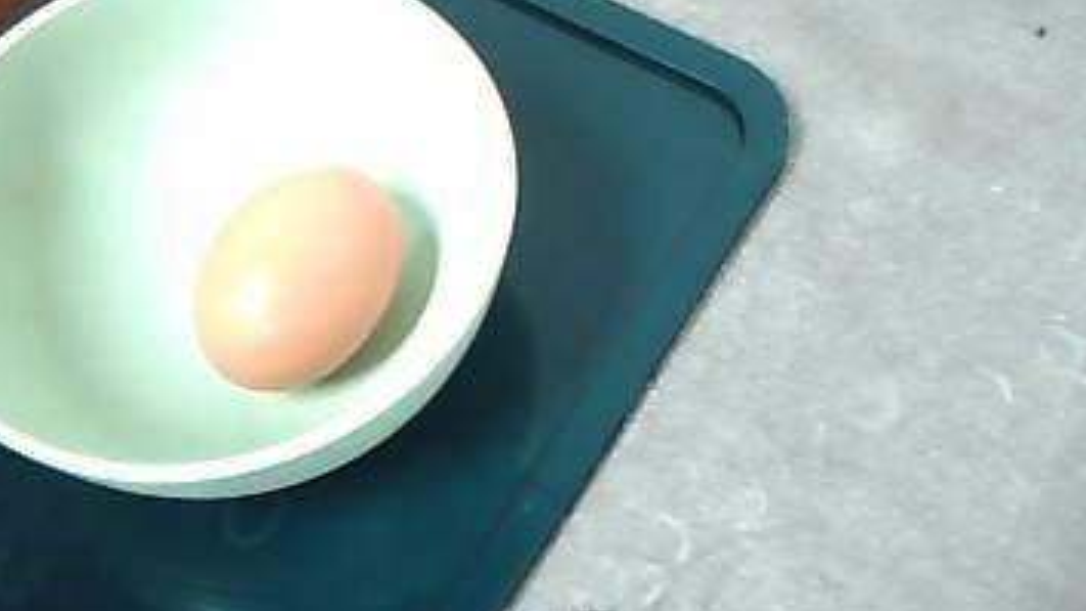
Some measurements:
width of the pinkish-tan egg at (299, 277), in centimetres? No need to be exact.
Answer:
6 cm
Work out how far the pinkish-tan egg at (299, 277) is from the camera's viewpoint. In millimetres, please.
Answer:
307 mm
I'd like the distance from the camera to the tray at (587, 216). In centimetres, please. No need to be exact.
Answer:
36 cm
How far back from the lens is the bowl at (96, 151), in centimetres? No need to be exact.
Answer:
34 cm
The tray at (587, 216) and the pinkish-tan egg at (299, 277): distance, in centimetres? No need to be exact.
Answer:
9 cm
